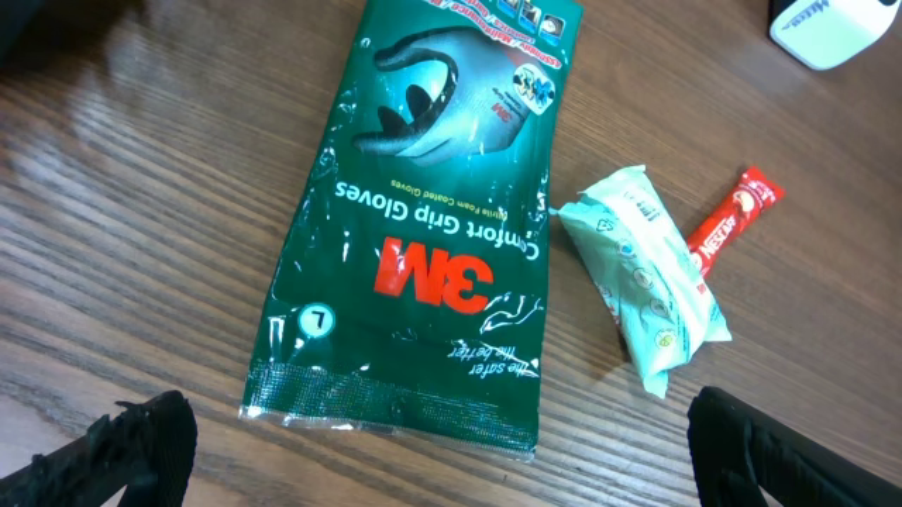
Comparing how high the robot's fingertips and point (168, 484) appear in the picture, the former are higher.
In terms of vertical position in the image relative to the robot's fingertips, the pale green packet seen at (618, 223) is further up.
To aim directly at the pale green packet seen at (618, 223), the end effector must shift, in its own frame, down.
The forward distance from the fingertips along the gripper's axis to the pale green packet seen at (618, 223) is 6.5 inches.
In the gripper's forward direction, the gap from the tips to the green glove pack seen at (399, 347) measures 4.0 inches.
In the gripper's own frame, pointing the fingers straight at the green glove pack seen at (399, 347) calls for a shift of 0.9 inches left and 2.4 inches down.
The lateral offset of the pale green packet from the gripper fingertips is 3.7 inches right.
